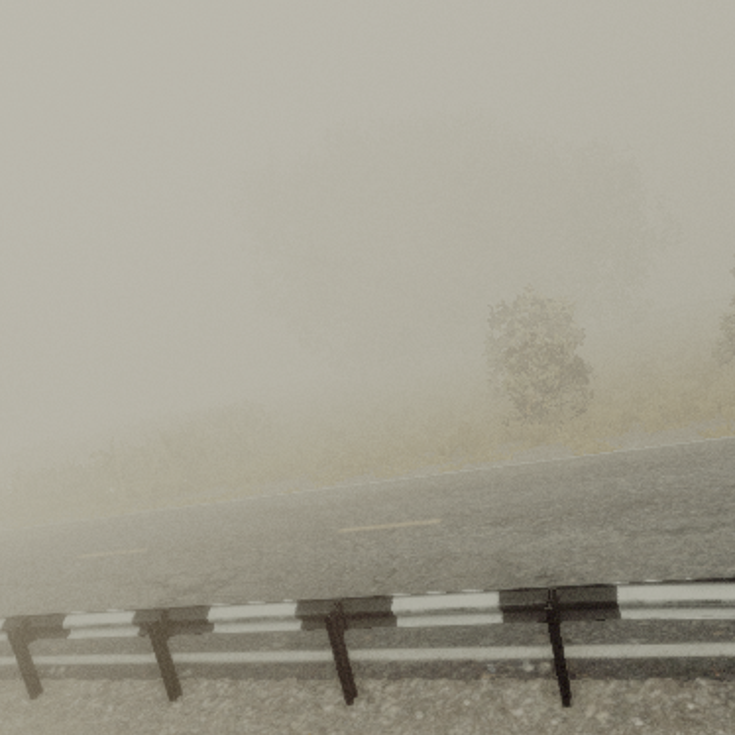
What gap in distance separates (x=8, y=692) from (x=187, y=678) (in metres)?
2.52

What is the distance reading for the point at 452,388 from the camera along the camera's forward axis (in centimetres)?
2904

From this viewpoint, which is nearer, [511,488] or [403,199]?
[511,488]

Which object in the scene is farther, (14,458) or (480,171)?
(480,171)

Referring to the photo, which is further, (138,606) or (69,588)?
(69,588)

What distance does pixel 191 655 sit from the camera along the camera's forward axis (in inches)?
269

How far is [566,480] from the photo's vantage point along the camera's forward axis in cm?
1007

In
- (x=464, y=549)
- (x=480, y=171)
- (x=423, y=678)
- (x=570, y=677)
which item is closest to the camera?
(x=570, y=677)

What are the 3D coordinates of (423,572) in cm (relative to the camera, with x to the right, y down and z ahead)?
(70, 256, 749)

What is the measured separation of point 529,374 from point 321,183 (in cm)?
3121

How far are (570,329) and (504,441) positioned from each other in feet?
21.4

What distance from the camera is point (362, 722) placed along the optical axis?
5.05 metres

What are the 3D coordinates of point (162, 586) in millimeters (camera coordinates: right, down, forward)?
(-3088, 3329, 9290)

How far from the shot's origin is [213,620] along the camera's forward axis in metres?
6.12

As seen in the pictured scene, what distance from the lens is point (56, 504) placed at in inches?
821

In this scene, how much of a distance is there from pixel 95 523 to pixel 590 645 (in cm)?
1396

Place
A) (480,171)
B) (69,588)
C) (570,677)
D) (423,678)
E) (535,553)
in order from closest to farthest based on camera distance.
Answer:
(570,677) < (423,678) < (535,553) < (69,588) < (480,171)

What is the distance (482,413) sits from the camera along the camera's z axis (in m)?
20.0

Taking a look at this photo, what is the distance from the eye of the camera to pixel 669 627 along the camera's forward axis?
5.10 m

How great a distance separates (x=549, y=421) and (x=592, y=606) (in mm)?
11818
